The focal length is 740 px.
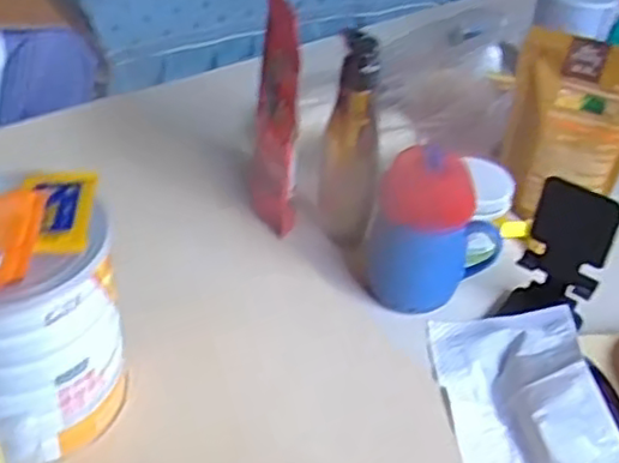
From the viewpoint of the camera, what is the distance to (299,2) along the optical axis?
1.548 metres

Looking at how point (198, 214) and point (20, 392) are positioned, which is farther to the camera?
point (198, 214)

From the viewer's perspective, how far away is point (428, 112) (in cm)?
74.7

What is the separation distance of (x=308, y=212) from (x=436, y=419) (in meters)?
0.258

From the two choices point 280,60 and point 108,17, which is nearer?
point 280,60

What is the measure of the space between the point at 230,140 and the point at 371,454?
41.7 centimetres

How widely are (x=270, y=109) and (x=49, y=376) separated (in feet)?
1.007

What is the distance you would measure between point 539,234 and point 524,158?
14.8cm

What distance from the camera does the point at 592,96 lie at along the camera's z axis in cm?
69.2

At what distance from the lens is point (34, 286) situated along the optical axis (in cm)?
42.4

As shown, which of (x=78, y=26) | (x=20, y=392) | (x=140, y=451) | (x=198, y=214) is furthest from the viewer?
(x=78, y=26)

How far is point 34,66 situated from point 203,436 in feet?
3.040

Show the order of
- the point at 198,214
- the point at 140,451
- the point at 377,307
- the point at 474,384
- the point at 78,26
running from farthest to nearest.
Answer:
the point at 78,26, the point at 198,214, the point at 377,307, the point at 474,384, the point at 140,451

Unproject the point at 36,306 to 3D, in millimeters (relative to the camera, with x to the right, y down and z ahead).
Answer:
(-156, 43, 431)

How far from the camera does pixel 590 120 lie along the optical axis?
2.310ft

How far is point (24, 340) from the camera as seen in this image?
1.442 ft

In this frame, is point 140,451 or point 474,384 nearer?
point 140,451

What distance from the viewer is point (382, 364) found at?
592 mm

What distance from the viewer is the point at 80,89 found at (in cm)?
131.8

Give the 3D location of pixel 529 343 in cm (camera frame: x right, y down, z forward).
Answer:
(17.6, 9.0, 59.8)

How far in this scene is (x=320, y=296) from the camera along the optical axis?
63.4 cm

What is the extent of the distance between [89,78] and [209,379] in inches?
36.38

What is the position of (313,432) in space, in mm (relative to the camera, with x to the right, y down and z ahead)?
(3, 138, 519)
